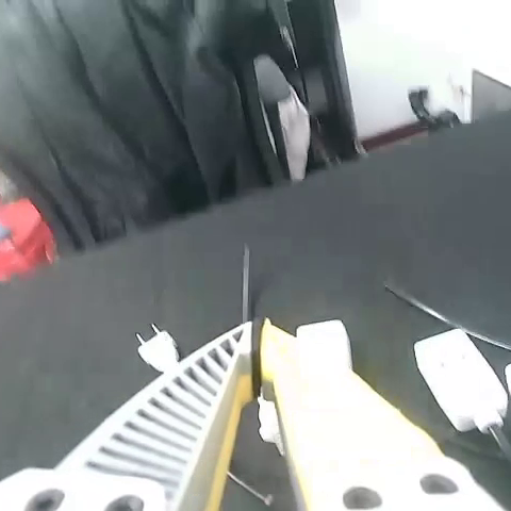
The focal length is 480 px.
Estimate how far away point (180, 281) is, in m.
0.365
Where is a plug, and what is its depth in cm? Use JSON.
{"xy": [158, 350], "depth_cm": 31.8}
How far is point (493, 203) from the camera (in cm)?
34.5
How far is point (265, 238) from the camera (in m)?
0.377
